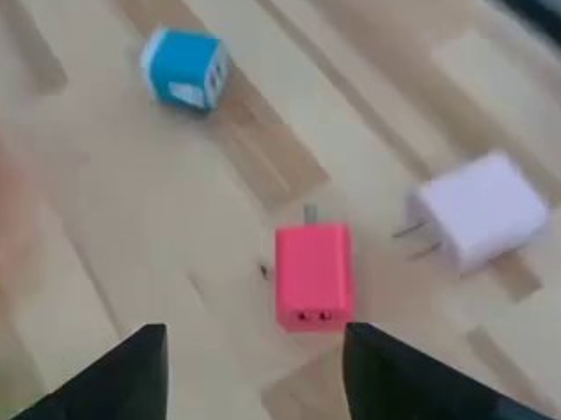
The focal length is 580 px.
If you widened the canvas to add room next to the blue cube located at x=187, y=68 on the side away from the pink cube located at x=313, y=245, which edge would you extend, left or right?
left
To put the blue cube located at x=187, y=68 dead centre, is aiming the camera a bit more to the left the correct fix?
yes
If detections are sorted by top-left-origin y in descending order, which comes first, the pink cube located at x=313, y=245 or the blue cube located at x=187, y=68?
the pink cube
